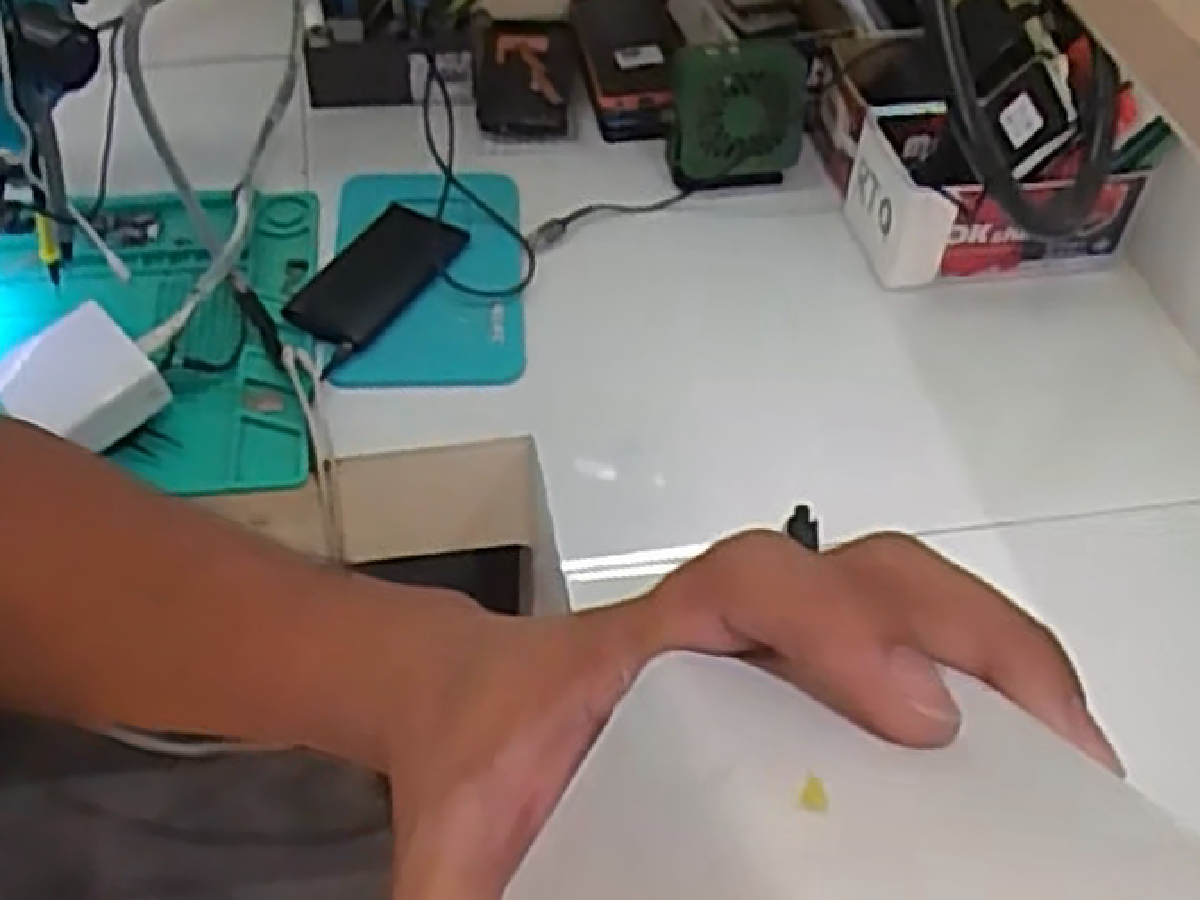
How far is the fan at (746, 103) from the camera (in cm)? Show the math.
Endpoints: (738, 40), (738, 185)
Actual span: about 11.8 cm
Span in the image = 185 - 40 = 145 px
Focal length: about 1260 px
Distance = focal length * actual span / span in the image = 1260 * 11.8 / 145 = 102.5 cm
